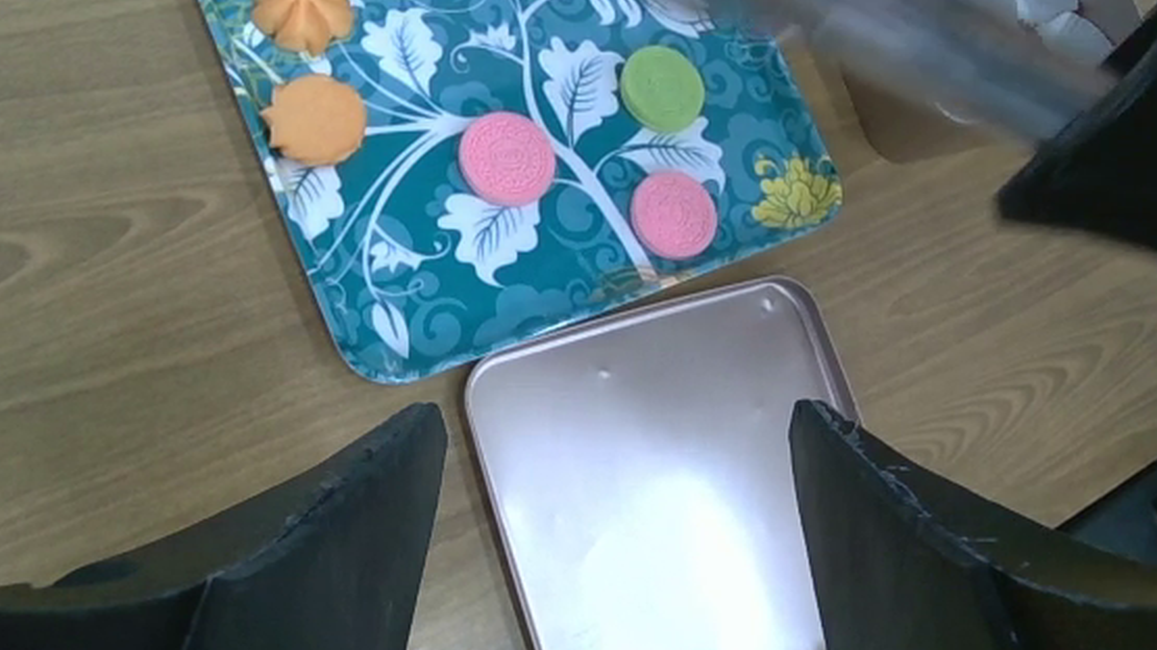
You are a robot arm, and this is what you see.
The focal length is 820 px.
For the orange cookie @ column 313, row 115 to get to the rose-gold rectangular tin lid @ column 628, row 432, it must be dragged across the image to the right.
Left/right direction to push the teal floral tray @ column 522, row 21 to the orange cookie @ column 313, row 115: left.
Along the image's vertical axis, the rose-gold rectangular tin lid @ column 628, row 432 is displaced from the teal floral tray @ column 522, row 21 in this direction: down.
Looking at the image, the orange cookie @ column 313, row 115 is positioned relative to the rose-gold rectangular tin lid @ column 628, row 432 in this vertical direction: up.
